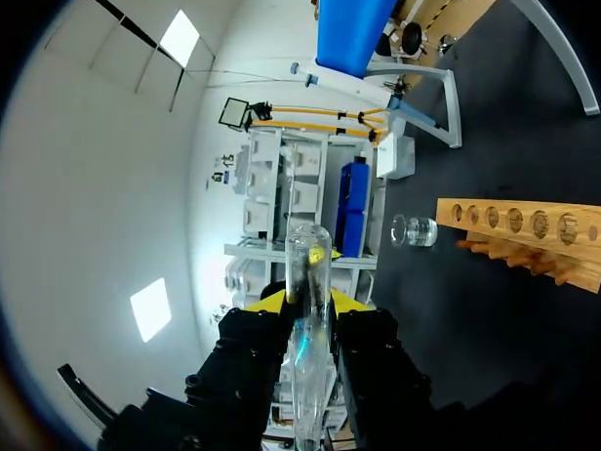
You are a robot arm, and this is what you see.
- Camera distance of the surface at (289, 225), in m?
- It's roughly 1.761 metres from the lens.
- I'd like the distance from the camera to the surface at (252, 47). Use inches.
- Looks like 80.4 inches.
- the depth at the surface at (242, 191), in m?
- Its depth is about 2.351 metres.
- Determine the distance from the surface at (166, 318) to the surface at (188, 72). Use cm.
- It comes to 300.2 centimetres.
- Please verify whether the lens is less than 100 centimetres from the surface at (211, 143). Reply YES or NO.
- NO
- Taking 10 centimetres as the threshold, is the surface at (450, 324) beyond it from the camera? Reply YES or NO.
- YES
